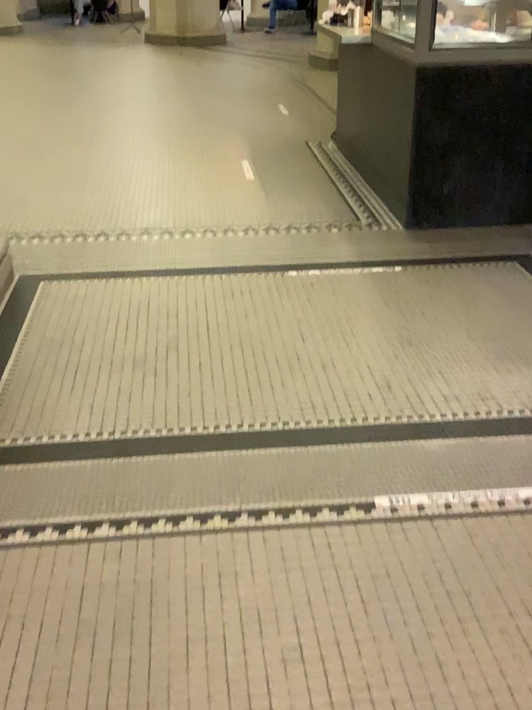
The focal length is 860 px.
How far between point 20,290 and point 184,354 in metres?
1.09

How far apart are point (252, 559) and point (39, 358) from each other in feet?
4.93

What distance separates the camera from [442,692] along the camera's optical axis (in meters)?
1.94

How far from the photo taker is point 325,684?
196cm

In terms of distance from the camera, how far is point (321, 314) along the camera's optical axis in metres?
3.86

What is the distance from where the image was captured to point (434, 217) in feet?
16.1

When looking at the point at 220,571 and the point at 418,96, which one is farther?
the point at 418,96

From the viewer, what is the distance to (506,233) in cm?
484

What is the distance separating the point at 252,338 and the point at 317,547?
1386 millimetres

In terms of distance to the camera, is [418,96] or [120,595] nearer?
[120,595]

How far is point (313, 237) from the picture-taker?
4.71 m

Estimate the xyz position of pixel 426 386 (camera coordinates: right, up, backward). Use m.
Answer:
(0.60, -0.12, -3.23)

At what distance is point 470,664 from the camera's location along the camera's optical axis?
202 cm

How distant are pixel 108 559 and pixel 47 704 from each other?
0.49 meters

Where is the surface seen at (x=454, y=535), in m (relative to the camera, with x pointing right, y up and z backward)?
(0.53, -0.50, -2.44)

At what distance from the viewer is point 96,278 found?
4239 millimetres

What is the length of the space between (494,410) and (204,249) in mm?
2060

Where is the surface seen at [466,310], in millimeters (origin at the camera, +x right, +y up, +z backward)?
(912, 205, -3905)

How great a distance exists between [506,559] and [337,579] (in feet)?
1.52

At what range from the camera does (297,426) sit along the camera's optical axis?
297 cm
